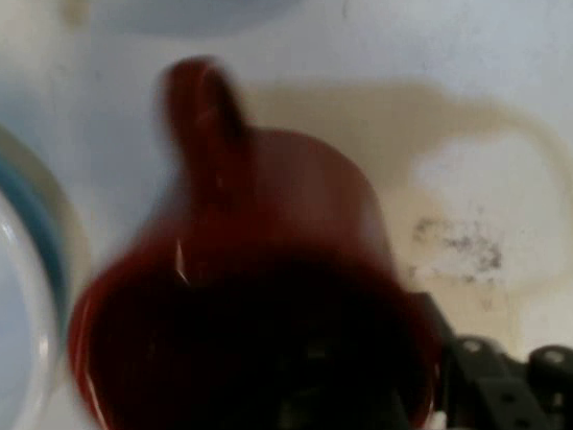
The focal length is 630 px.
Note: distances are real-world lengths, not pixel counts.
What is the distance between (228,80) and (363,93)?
0.171ft

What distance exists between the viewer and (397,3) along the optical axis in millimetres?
229

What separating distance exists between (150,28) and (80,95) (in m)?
0.039

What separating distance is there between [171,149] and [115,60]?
41 mm

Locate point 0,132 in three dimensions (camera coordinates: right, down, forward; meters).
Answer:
(-0.117, -0.034, 0.259)

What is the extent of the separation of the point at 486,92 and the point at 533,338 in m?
0.097

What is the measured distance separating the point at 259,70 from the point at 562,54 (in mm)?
108

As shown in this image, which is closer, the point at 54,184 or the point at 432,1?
the point at 432,1

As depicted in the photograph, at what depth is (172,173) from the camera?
0.254 m

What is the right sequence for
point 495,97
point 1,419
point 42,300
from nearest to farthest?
point 42,300, point 495,97, point 1,419

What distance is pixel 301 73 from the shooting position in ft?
0.784

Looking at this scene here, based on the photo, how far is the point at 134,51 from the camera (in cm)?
24.5

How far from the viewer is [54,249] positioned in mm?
264

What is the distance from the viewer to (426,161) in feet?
0.787

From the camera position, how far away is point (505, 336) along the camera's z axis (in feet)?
0.822

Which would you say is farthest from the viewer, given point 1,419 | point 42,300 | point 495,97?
point 1,419

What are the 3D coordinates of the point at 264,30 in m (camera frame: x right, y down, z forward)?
(-0.008, -0.069, 0.237)

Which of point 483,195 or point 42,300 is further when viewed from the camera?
point 483,195

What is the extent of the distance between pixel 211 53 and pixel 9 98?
0.085 metres

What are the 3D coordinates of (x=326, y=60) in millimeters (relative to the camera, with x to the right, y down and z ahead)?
(15, -58, 237)

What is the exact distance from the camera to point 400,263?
9.83 inches

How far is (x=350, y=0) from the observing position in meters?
0.231

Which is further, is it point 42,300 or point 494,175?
point 494,175
